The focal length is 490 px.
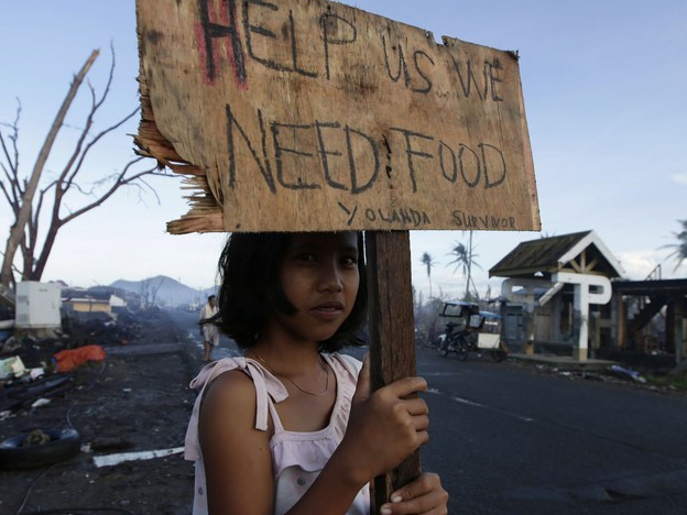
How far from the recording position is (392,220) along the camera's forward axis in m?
1.08

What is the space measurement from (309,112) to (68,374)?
10.5 metres

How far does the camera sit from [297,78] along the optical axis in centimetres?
107

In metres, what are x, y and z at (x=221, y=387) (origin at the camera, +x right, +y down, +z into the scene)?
(-0.25, 0.26, 0.98)

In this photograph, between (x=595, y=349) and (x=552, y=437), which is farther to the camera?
(x=595, y=349)

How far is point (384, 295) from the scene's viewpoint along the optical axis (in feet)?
3.29

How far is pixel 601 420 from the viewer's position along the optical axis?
23.0 feet

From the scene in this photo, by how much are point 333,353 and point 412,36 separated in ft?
2.94

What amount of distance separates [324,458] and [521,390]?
9.67m

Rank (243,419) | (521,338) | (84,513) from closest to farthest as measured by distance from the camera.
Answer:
1. (243,419)
2. (84,513)
3. (521,338)

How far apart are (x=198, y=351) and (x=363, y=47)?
15007 mm

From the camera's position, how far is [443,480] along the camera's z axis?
4.22 m

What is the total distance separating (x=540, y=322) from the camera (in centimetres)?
2020

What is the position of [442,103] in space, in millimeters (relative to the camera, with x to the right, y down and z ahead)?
(240, -373, 1247)

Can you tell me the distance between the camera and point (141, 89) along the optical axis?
88 cm

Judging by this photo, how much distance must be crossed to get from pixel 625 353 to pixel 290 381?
18116mm

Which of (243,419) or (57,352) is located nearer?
(243,419)

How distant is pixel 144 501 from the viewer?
3633 millimetres

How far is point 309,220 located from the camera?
1.00 m

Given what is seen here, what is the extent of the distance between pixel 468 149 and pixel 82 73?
2174cm

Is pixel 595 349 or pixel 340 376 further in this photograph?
pixel 595 349

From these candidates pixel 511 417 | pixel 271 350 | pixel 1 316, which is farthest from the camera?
pixel 1 316

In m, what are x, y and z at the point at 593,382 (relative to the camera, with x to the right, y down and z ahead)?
(6.08, 3.06, 11.99)
